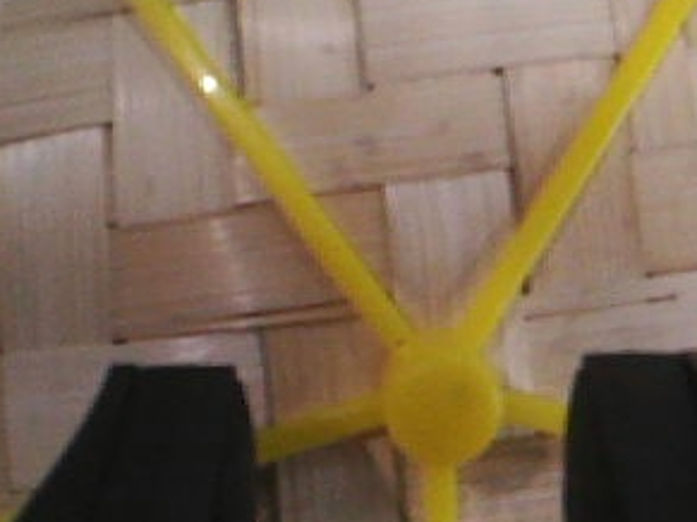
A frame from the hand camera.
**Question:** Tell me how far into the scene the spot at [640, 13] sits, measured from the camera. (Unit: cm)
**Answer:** around 15cm

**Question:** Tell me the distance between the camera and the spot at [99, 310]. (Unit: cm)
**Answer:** around 15cm

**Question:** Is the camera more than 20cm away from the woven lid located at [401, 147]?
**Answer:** no

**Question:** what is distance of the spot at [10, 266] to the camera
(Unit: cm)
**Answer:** around 16cm

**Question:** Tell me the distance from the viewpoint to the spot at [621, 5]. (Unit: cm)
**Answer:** around 15cm

